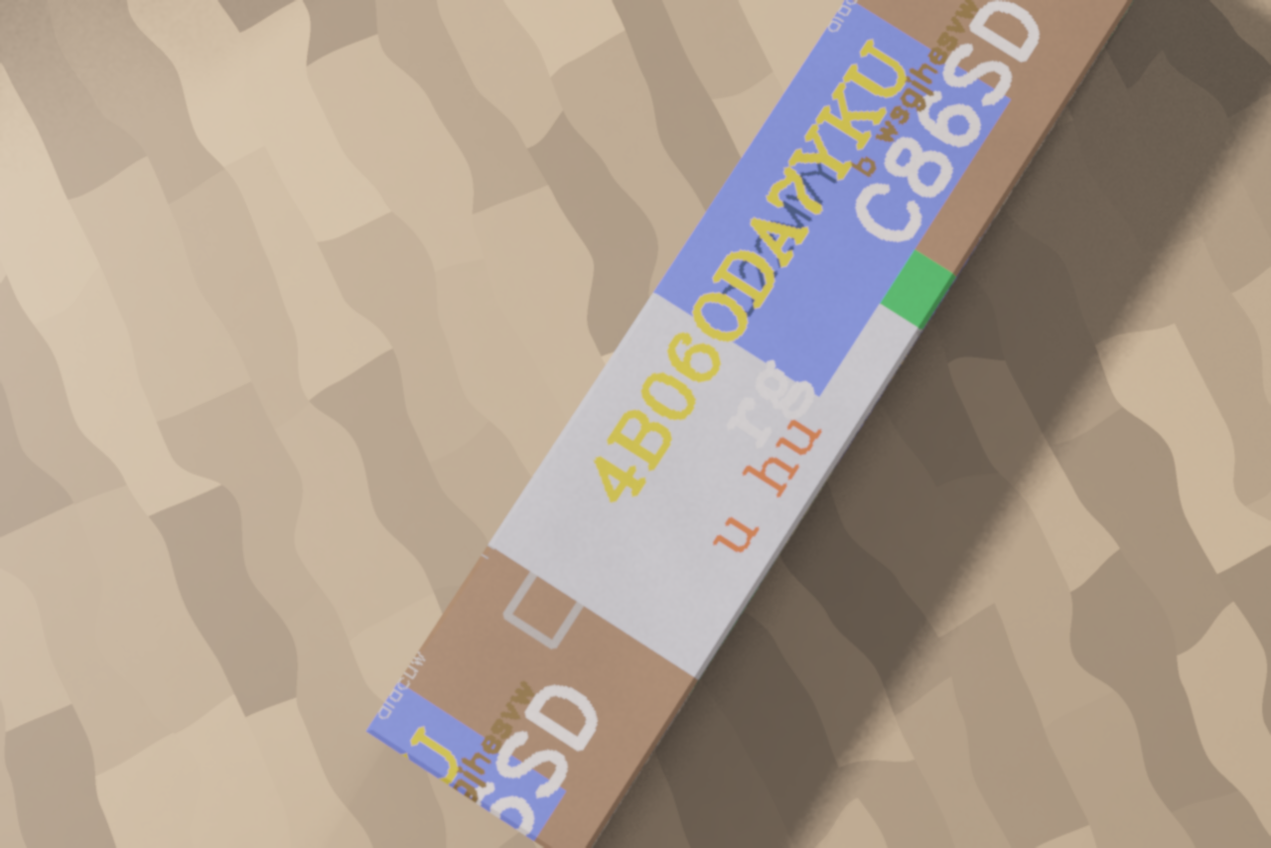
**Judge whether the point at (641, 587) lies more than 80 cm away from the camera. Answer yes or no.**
no

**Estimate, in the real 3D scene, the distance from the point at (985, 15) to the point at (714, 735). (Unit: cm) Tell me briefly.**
~13.5 cm

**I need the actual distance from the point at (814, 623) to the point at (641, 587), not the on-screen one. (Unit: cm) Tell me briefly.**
Approximately 5.7 cm.

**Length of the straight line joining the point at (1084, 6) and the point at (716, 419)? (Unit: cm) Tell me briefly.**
Looks like 9.3 cm.

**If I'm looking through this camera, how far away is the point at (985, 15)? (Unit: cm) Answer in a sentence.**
The camera is 47.3 cm from the point at (985, 15).

